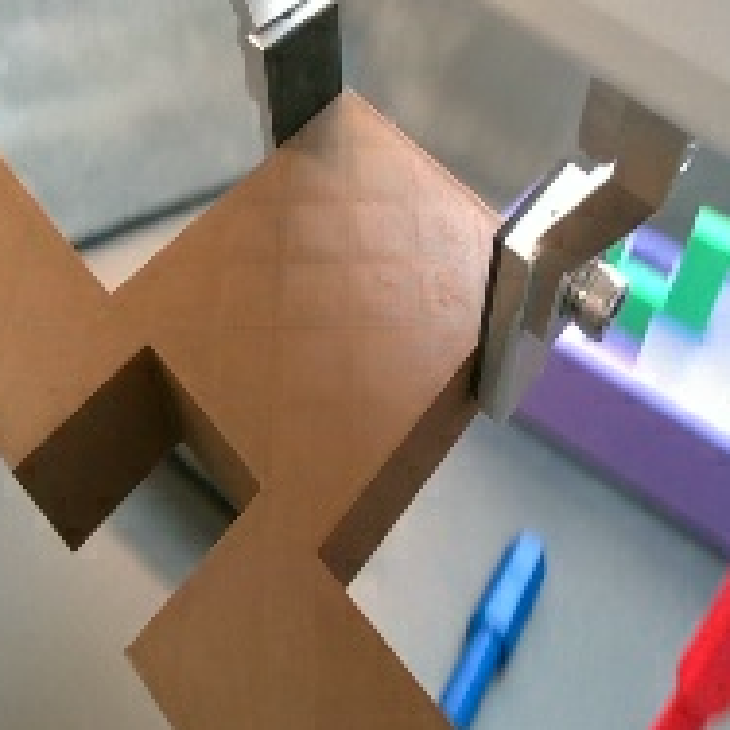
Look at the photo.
<question>Estimate the real-world distance between the spot at (281, 363) and the spot at (452, 549). (Unit: cm) Digits only.</question>
<answer>22.6</answer>
<question>Is the gap between the camera and the spot at (56, 196) smaller than 26 cm? True or false?</question>
<answer>false</answer>
<question>how far away is the spot at (168, 506) from the camera in this shot
(Unit: cm) Digits only.</question>
<answer>30.8</answer>
<question>How far does the spot at (211, 359) lie from the point of view of this shot? (Unit: cm) Digits only.</question>
<answer>12.5</answer>
<question>In this picture, how far from the camera is the spot at (696, 157)? (Unit: cm) Digits only.</question>
<answer>59.4</answer>
